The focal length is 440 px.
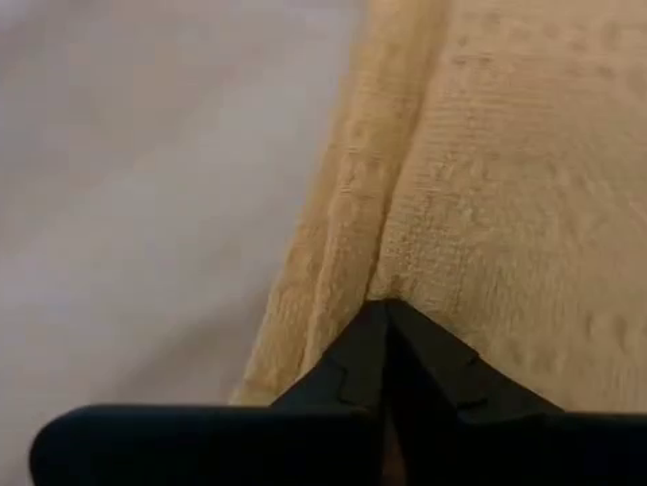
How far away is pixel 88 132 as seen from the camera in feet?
0.387

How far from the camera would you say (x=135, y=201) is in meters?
0.116

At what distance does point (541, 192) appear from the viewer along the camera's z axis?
4.36 inches

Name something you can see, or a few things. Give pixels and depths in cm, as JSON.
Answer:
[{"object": "towel", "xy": [545, 176], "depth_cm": 11.1}]

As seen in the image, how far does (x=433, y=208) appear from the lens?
0.112 meters

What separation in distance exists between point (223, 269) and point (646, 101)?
12.0 cm

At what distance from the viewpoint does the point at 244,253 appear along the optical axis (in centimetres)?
11.5

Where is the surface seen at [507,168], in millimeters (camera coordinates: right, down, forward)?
(47, -19, 111)

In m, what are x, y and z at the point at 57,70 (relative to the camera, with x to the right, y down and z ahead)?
(-0.073, -0.047, 0.120)

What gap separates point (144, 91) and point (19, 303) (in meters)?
0.065

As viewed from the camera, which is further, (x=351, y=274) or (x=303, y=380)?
(x=351, y=274)

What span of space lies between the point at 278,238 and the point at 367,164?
1.20 inches

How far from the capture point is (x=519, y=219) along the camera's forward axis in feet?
0.360

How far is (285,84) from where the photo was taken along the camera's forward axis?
0.118m

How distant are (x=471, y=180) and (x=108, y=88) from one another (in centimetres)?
10.0

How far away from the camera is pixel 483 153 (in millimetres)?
112

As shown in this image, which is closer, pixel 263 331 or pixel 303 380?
pixel 303 380
